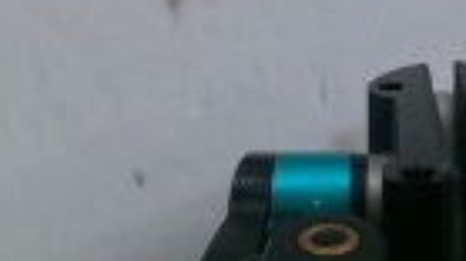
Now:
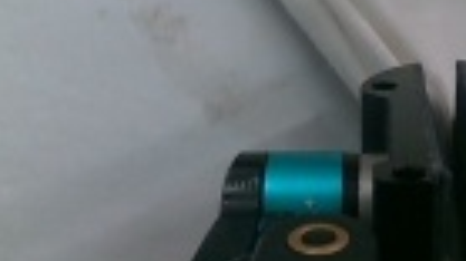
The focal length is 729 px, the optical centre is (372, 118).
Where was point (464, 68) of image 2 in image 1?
on the gripper
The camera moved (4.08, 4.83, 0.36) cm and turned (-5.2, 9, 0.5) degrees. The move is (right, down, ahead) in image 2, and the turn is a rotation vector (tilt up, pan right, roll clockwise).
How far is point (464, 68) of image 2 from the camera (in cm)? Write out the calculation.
In image 1: it moves with the camera, so can't triangulate
Depth ≈ 10.3 cm
